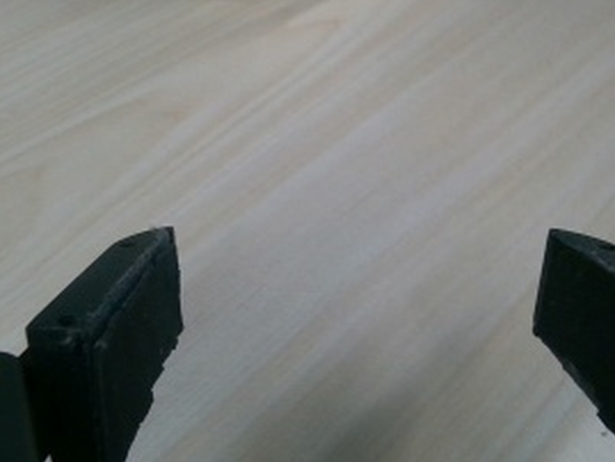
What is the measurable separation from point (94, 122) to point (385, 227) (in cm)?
11.8

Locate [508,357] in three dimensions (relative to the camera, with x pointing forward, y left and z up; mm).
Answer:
(142, -58, -37)

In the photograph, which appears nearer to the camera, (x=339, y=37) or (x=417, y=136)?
(x=417, y=136)

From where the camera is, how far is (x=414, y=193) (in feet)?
0.562

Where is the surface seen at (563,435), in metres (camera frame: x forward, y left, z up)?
(0.132, -0.069, -0.055)

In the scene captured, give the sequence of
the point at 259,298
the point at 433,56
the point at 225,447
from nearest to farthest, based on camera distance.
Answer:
1. the point at 225,447
2. the point at 259,298
3. the point at 433,56

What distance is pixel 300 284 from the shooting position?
0.510 feet

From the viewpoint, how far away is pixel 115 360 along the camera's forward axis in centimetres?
7.1

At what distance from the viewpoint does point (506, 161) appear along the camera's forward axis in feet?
0.580

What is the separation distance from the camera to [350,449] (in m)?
0.132

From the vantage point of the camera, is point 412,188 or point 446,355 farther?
point 412,188

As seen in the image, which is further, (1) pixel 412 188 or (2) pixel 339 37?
(2) pixel 339 37

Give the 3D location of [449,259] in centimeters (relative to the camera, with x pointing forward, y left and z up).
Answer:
(15.8, -4.5, -0.9)

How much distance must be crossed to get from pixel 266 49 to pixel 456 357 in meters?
0.145

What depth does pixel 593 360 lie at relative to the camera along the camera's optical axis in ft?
0.265

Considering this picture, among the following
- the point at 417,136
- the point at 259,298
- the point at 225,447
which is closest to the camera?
the point at 225,447

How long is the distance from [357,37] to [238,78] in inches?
2.15

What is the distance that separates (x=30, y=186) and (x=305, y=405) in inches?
4.86

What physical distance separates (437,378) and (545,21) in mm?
166

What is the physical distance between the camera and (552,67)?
0.655ft

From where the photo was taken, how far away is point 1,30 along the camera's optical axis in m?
0.220

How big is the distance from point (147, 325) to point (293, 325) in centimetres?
7.1

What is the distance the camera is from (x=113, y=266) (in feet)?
0.271
